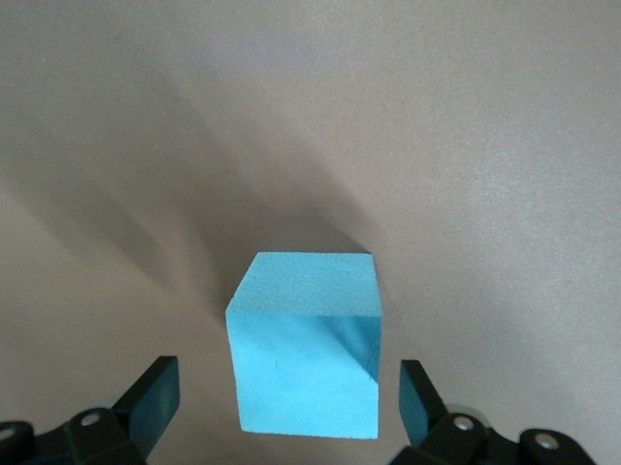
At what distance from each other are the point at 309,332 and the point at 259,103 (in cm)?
10.2

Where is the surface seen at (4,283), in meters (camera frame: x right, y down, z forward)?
(-0.178, 0.027, 0.215)

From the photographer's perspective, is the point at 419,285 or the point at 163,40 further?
the point at 419,285

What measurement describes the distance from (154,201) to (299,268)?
0.082 metres

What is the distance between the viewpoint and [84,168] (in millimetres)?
186

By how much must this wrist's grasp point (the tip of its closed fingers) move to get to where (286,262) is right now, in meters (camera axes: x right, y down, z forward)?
(-0.003, -0.050, 0.018)

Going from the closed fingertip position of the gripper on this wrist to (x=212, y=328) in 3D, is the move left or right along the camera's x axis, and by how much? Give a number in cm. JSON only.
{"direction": "left", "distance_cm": 4.7}

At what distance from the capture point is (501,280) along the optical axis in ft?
0.618

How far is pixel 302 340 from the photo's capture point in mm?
141

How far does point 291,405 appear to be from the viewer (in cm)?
15.3

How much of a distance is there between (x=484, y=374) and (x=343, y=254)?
0.108 metres

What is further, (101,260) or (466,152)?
(101,260)

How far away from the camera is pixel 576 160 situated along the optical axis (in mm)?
165

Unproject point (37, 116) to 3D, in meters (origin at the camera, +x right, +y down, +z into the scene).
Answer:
(-0.132, -0.058, 0.179)

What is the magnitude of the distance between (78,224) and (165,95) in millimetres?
86

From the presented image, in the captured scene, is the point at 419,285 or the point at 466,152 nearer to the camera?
the point at 466,152

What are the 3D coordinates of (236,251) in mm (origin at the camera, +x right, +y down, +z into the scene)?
(-40, 8, 195)

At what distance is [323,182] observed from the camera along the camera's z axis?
0.178m

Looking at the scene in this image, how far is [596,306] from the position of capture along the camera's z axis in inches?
7.43

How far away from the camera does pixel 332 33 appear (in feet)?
0.509

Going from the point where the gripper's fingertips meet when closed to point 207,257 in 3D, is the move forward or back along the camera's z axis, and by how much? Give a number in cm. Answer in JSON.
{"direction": "forward", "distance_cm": 3.4}

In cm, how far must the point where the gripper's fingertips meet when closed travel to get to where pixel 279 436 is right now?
10.1

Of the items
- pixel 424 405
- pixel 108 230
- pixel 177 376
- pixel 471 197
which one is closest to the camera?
pixel 424 405

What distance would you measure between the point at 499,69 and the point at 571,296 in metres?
0.118

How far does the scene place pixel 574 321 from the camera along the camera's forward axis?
0.632 feet

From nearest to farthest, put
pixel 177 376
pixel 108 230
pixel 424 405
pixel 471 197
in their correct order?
pixel 424 405 → pixel 177 376 → pixel 471 197 → pixel 108 230
